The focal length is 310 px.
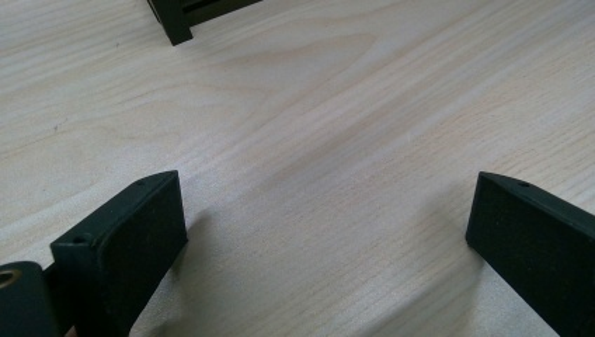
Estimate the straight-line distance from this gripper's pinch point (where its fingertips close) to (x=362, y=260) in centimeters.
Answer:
4.8

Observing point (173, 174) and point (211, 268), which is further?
point (211, 268)

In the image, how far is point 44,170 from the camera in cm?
16.3

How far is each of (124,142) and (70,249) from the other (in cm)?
12.7

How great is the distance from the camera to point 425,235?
146 mm

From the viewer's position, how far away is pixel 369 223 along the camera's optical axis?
149 mm

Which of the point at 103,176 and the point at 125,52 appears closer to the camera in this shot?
the point at 103,176

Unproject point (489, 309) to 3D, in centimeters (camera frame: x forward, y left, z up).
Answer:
(13.0, -8.3, -6.1)

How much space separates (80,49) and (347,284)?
22.8cm

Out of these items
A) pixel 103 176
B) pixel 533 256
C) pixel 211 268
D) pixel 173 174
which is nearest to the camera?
pixel 533 256

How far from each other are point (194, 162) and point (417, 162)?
121 millimetres

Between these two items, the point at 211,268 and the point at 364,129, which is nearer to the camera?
the point at 211,268

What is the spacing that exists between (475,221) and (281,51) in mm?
157

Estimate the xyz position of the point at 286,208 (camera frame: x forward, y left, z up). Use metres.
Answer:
(0.152, 0.005, -0.020)

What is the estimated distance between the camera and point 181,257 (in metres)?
0.141

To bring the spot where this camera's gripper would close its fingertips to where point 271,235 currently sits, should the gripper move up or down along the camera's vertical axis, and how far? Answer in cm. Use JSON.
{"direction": "down", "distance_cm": 2.4}

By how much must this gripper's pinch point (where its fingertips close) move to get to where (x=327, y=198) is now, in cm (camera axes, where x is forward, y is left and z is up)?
(4.1, -0.6, -0.8)

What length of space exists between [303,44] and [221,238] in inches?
5.51

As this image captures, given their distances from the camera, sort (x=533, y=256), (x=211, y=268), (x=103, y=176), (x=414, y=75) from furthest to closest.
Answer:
(x=414, y=75) → (x=103, y=176) → (x=211, y=268) → (x=533, y=256)

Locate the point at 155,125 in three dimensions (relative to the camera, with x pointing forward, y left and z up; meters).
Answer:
(0.177, 0.083, 0.025)

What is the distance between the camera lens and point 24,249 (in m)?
0.144

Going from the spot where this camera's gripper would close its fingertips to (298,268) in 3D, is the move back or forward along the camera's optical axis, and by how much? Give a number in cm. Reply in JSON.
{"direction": "forward", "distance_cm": 2.5}

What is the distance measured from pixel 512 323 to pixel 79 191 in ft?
0.700

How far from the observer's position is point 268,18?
22.1 cm

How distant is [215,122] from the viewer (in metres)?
0.178

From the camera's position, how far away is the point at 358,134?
0.173 meters

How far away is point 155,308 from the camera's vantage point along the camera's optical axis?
0.429ft
